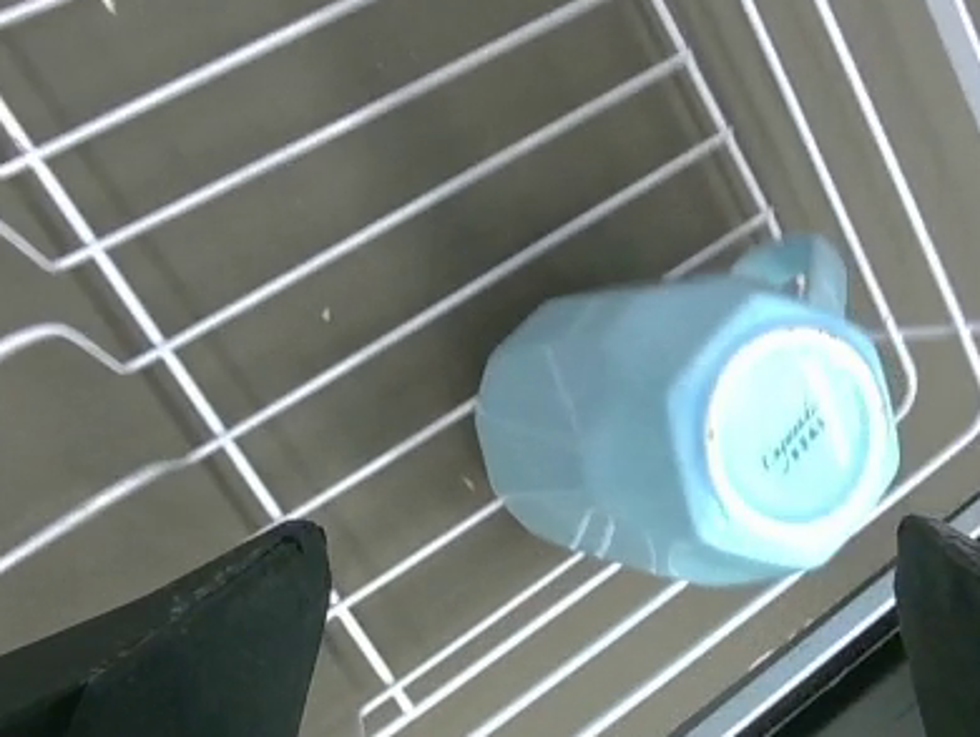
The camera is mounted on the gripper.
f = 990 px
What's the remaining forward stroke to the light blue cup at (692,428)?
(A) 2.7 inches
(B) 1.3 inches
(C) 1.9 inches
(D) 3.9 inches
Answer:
(C)
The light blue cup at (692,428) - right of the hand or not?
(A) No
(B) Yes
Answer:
(B)
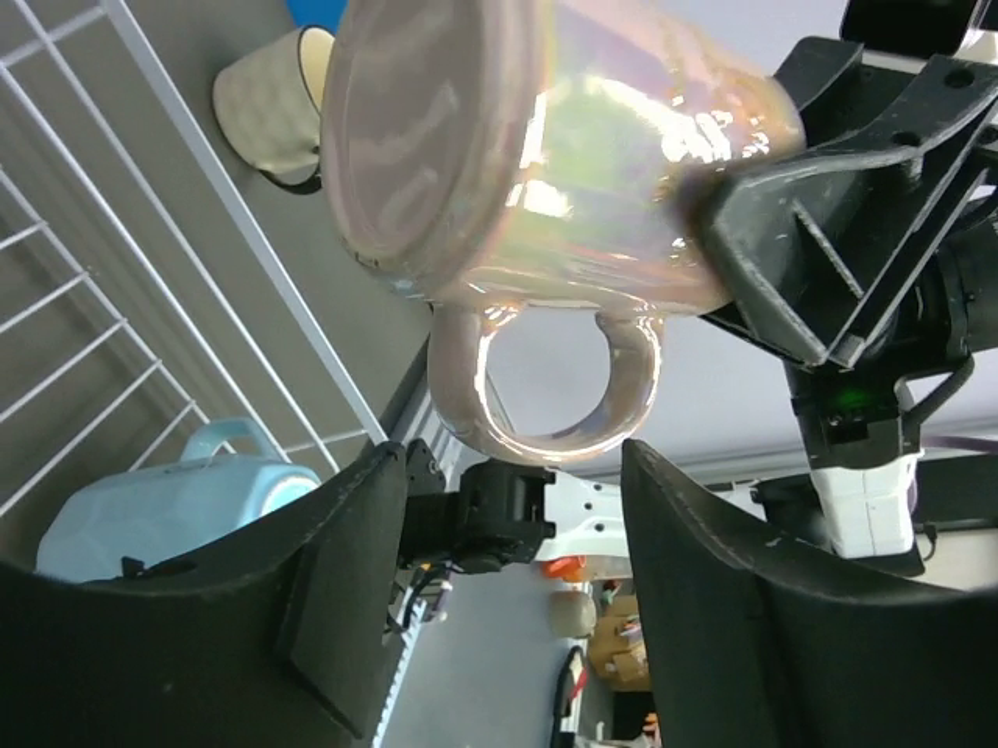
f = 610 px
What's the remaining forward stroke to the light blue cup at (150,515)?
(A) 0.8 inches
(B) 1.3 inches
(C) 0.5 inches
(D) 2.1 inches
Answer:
(B)
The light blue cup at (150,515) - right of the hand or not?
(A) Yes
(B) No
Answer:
(B)
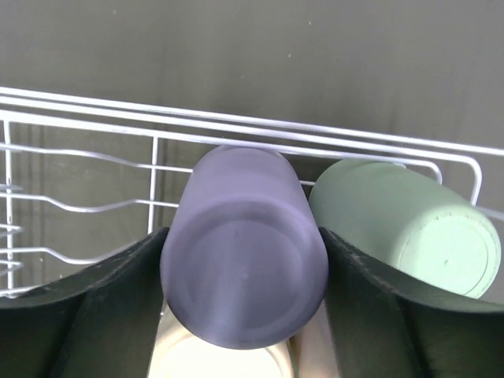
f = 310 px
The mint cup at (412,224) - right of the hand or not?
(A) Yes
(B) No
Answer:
(A)
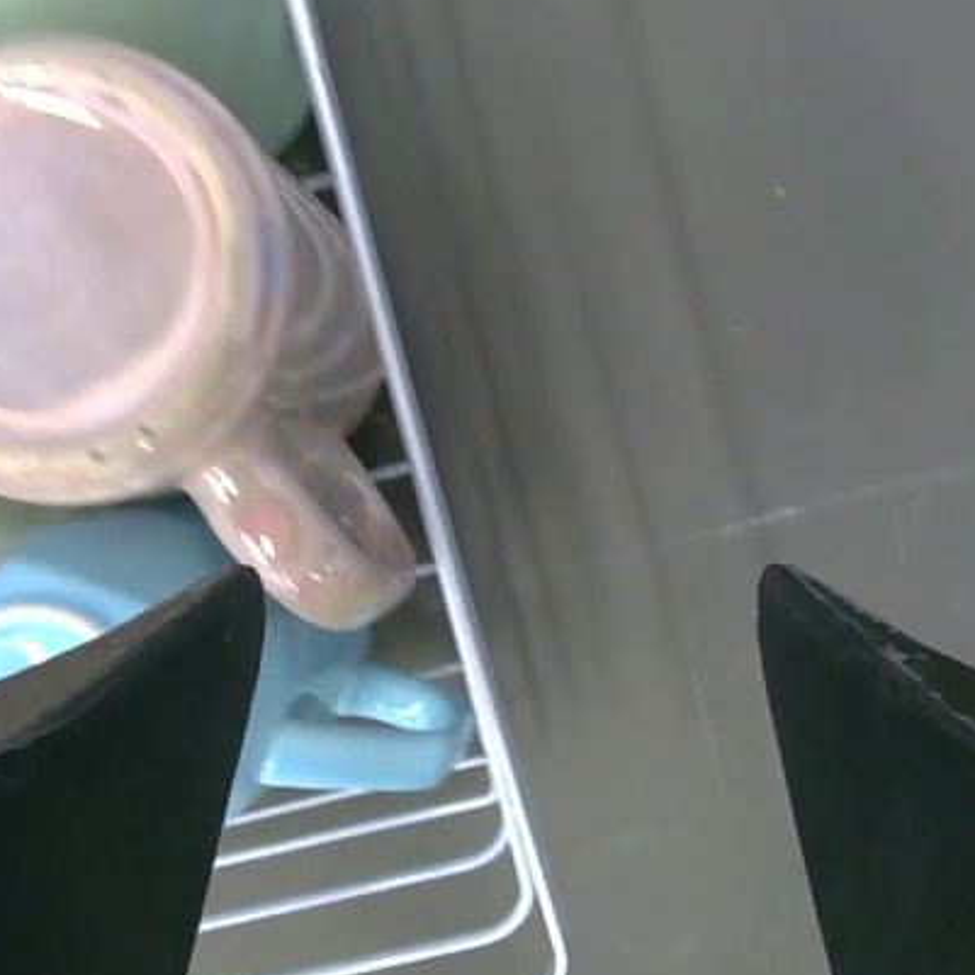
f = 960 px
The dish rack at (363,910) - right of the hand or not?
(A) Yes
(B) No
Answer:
(B)
